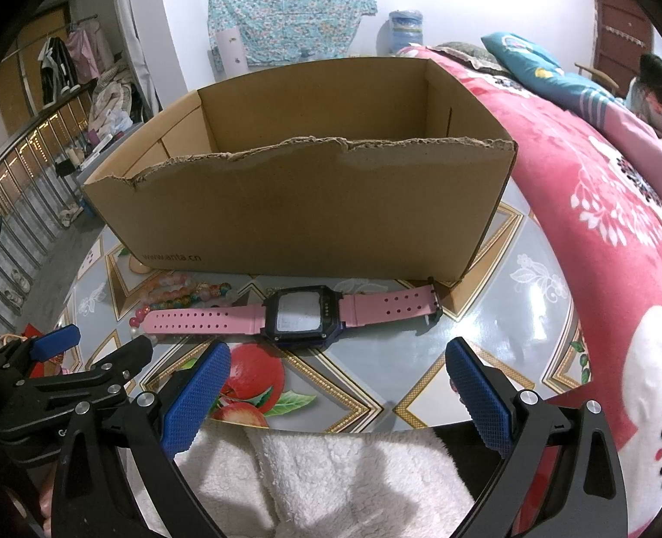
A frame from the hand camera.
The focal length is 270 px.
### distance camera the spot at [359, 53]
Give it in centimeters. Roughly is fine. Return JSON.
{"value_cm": 157}

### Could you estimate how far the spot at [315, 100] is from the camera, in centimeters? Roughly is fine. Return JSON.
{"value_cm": 25}

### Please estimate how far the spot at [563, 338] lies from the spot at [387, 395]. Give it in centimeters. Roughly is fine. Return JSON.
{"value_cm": 13}

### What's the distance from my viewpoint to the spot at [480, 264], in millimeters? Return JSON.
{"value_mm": 174}

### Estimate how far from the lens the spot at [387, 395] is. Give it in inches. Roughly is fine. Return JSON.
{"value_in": 5}

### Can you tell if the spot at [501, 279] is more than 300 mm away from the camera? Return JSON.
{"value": false}

